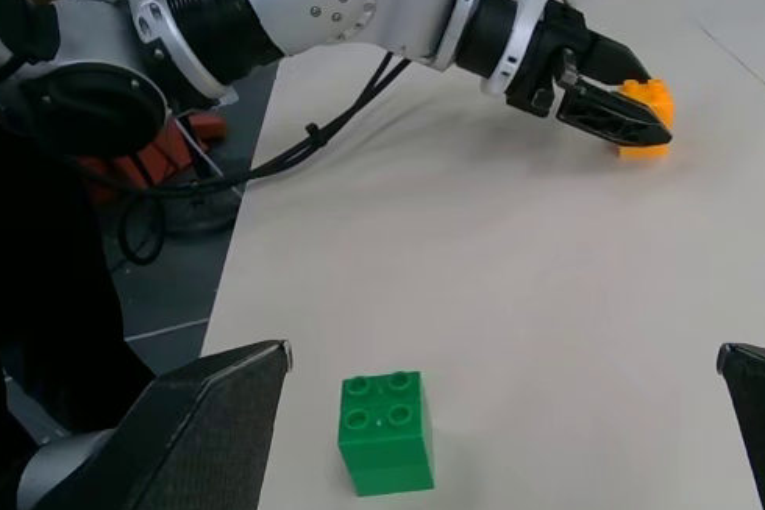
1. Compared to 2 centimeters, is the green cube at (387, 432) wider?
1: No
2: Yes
2
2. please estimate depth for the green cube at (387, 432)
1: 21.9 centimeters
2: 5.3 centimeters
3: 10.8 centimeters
1
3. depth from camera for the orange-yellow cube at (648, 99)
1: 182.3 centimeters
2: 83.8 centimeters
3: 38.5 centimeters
3
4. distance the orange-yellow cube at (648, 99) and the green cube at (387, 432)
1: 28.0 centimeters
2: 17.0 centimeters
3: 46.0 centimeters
1
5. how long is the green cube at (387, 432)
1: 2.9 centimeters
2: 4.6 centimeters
2
